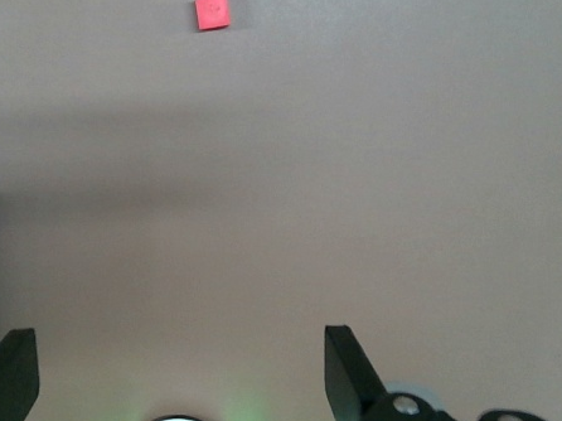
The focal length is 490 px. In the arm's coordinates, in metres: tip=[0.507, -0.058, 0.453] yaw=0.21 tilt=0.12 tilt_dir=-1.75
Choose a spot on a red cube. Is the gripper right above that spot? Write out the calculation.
Red cube: at (212, 5)
Where the gripper would land: (218, 122)
Offset right in the picture ≈ -0.004 m
Offset up in the picture ≈ 0.138 m
Picture right, in the arm's axes = (cos(yaw), sin(yaw)) = (cos(0.21), sin(0.21)) = (0.978, 0.208)
Picture up, in the arm's axes = (-sin(yaw), cos(yaw)) = (-0.208, 0.978)
Move = offset right * picture right + offset up * picture up = -0.004 * (0.978, 0.208) + 0.138 * (-0.208, 0.978) = (-0.033, 0.134) m
Target = tip + move = (0.507, -0.058) + (-0.033, 0.134) = (0.474, 0.076) m
Distance to move = sqrt((-0.033)^2 + 0.134^2) = 0.138 m
Lined up (within 0.02 m)? 0.138 >= 0.02, so no
